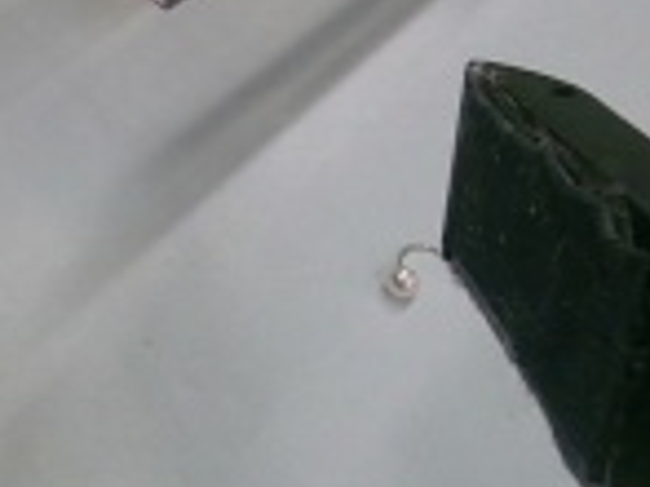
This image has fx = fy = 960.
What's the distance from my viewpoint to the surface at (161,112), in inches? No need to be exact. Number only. 7
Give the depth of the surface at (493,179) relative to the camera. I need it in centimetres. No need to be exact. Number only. 10
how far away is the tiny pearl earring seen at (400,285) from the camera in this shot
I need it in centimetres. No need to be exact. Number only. 17
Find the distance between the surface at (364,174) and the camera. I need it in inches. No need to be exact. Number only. 7
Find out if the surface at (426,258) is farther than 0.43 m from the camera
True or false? False
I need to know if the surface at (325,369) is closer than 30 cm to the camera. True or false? True
